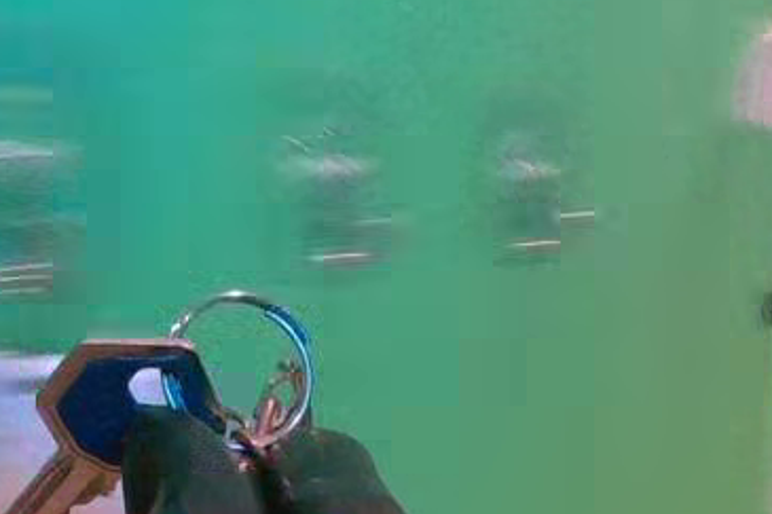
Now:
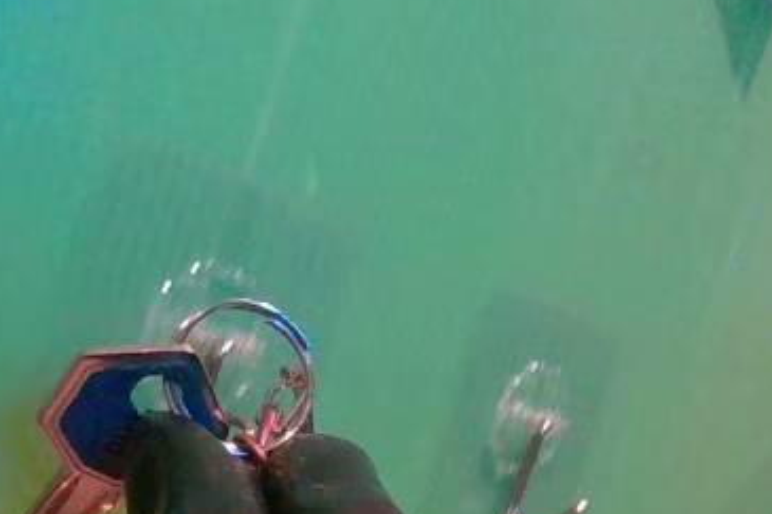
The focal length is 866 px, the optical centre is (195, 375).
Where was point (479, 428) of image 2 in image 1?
[495, 183]
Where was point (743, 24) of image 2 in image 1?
out of view
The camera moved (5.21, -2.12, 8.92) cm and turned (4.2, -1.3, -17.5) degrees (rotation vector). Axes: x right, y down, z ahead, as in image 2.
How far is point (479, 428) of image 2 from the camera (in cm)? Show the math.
Same point in image 1: (495, 183)
Lens distortion: small
With the camera's turn undone = (495, 183) rotated by (-4.2, 1.3, 17.5) degrees = (548, 348)
Shift in y = 348 - 428 = -80 px
Pixels from centre = 348 - 375 = -27 px
Depth = (focal length × move down - pixels from centre × move ahead) / shift = (866 × (-2.12) - (-27) × 8.92) / (-80) = (-1835.92 - (-240.84)) / (-80) = -1595.08 / (-80) = 19.9 cm
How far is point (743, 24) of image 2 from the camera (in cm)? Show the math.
Same point in image 1: out of view, so can't triangulate
Depth by eye ≈ 21.9 cm
